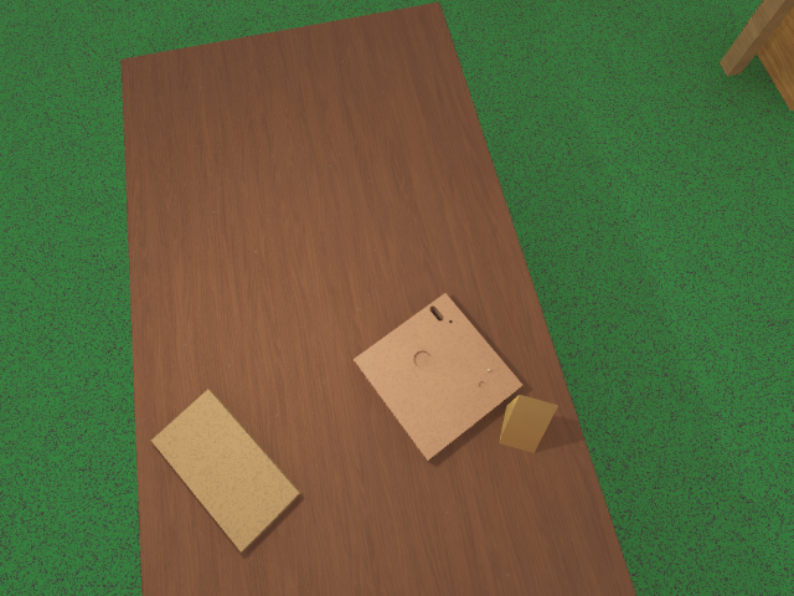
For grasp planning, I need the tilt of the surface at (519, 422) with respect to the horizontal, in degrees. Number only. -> 60
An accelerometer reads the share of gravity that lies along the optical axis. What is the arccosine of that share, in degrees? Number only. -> 20
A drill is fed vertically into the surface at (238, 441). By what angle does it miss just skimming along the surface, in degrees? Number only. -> 90
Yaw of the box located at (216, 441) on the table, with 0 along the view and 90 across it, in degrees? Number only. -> 42
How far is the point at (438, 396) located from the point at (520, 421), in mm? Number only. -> 141
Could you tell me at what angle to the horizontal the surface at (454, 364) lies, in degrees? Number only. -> 0
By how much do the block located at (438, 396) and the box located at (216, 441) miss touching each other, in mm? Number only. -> 197
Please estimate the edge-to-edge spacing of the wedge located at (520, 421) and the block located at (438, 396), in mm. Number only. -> 9
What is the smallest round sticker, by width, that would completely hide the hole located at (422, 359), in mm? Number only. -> 31
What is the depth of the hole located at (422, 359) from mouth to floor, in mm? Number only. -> 8
